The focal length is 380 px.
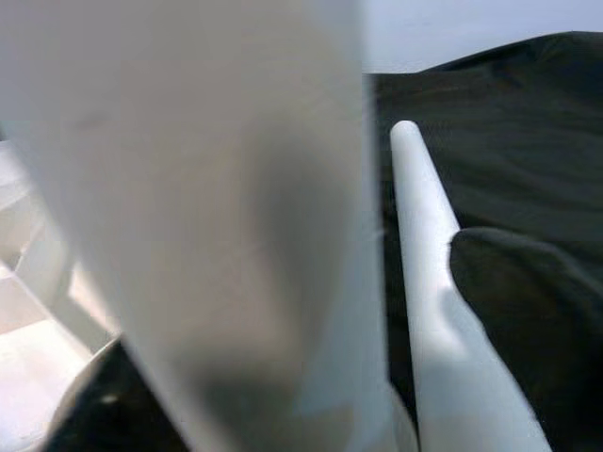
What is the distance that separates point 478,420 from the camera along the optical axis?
0.289 ft

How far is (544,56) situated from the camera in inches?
16.08

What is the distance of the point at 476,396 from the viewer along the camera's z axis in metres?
0.09

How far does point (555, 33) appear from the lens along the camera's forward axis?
38.3 cm

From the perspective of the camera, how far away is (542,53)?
0.40 meters
